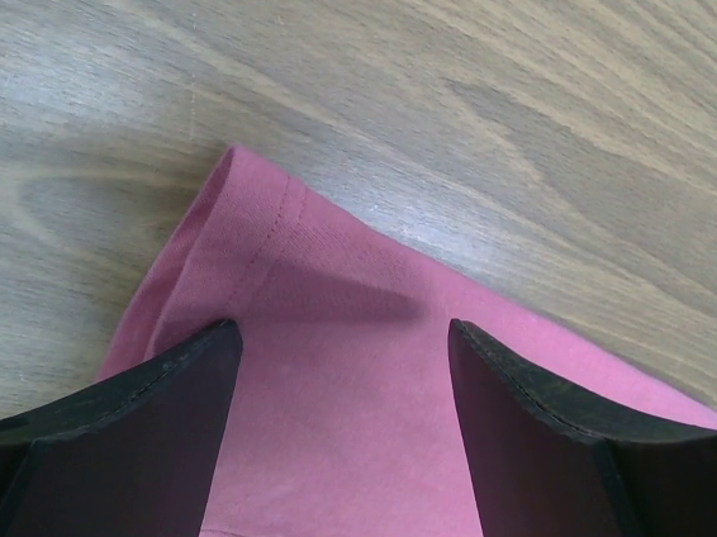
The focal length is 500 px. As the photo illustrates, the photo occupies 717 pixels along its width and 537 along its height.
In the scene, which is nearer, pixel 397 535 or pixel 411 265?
pixel 411 265

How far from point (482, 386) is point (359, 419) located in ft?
0.257

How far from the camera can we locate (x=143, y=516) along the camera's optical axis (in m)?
0.085

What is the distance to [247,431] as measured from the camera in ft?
0.533

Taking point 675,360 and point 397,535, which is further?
point 675,360

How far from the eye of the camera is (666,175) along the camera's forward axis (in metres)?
0.205

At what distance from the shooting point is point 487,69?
0.167 meters

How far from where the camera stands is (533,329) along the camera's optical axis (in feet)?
0.629

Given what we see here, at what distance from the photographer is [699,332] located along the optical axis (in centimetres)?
23.4

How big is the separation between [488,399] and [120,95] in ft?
0.392

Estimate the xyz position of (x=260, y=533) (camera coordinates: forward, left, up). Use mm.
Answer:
(173, 35, -94)

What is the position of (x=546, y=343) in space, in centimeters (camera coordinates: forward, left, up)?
(19.5, -7.5, -3.0)

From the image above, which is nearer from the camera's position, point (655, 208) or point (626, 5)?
point (626, 5)

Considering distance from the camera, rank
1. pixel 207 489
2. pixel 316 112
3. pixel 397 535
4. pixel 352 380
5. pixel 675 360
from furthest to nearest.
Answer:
pixel 675 360
pixel 397 535
pixel 352 380
pixel 316 112
pixel 207 489

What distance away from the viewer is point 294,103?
147 millimetres

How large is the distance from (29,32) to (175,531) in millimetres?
122

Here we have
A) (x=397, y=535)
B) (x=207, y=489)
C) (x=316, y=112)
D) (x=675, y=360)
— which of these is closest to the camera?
(x=207, y=489)

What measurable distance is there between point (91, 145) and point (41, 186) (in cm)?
1.7

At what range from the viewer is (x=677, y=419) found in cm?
23.1

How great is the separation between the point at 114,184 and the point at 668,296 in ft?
0.742

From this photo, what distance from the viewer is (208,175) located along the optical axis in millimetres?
141

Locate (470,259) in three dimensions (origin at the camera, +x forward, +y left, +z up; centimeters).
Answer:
(17.9, -4.1, 0.3)

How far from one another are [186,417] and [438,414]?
0.108 meters
